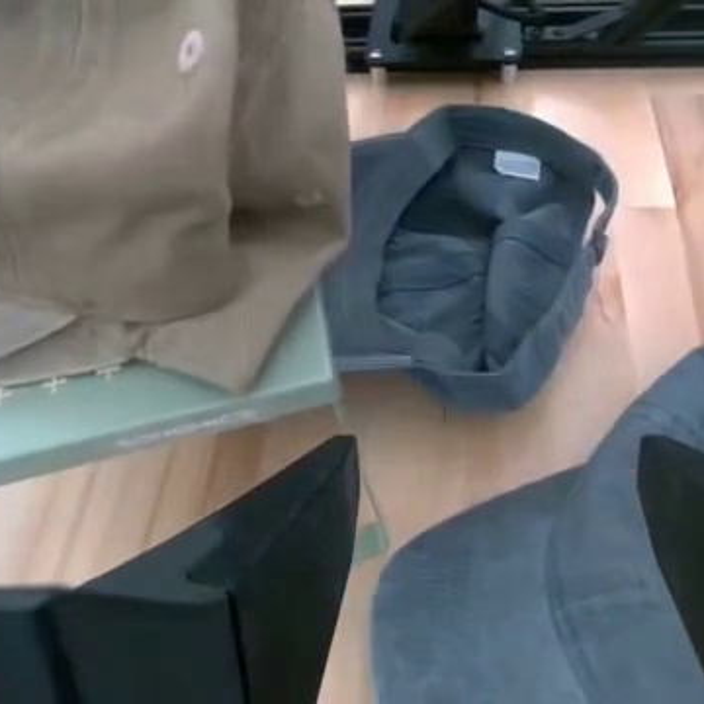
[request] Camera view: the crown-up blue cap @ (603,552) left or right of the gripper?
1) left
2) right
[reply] 2) right
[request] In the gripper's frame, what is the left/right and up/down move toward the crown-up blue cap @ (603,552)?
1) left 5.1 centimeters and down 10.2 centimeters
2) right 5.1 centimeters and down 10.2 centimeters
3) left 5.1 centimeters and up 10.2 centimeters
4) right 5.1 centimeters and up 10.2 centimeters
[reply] 2) right 5.1 centimeters and down 10.2 centimeters
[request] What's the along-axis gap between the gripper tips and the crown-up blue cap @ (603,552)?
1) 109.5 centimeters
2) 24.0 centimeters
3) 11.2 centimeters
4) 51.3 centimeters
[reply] 3) 11.2 centimeters
